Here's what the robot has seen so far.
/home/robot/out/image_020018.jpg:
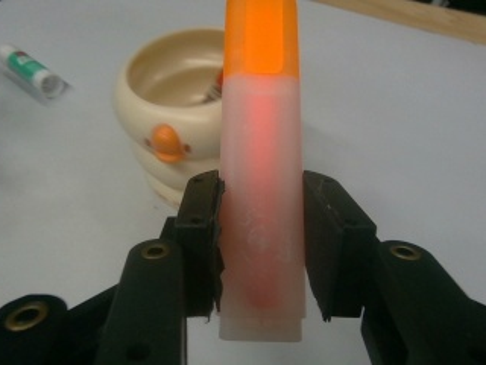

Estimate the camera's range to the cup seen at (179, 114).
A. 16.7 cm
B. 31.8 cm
A. 16.7 cm

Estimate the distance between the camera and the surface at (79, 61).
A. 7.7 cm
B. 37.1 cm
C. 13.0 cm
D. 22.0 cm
B. 37.1 cm

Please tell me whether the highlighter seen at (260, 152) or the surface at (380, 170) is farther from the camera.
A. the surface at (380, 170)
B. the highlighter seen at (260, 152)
A. the surface at (380, 170)

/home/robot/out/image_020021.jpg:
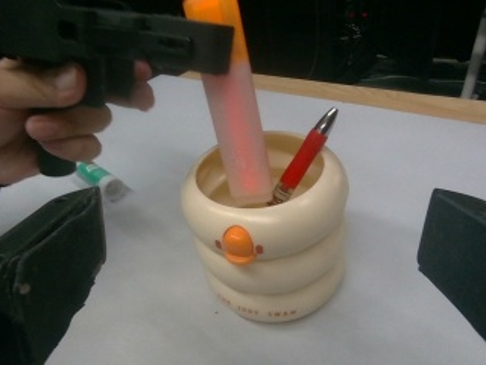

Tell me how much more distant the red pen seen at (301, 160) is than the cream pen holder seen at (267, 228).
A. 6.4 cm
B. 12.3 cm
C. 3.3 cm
C. 3.3 cm

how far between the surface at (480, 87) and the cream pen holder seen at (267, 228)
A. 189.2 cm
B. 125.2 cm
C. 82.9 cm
A. 189.2 cm

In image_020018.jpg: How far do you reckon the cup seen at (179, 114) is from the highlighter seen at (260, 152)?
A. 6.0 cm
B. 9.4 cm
B. 9.4 cm

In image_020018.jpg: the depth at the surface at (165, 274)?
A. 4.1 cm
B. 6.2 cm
B. 6.2 cm

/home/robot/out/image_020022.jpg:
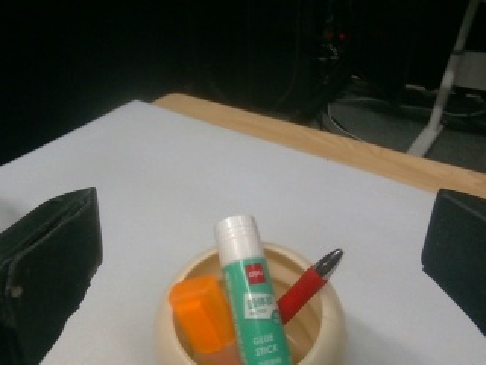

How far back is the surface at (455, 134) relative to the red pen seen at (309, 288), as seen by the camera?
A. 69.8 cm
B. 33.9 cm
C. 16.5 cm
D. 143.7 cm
D. 143.7 cm

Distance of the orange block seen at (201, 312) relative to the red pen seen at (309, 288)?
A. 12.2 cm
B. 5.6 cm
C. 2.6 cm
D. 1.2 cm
B. 5.6 cm

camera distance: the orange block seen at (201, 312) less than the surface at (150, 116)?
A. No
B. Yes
B. Yes

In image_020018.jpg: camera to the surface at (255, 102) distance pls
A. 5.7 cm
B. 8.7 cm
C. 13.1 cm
B. 8.7 cm

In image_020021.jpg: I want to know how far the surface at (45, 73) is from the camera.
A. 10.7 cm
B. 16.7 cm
B. 16.7 cm

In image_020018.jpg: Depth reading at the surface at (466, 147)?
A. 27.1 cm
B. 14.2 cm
A. 27.1 cm

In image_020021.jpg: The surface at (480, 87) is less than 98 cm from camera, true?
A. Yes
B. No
B. No

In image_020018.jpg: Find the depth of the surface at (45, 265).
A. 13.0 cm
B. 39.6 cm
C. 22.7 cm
C. 22.7 cm

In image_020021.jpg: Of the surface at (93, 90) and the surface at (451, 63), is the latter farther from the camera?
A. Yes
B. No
A. Yes

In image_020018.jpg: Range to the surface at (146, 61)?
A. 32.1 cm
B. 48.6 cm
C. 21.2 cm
C. 21.2 cm

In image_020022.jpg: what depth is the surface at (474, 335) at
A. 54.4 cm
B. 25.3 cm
B. 25.3 cm

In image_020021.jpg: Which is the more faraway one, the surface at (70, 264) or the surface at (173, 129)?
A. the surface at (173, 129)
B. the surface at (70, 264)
A. the surface at (173, 129)

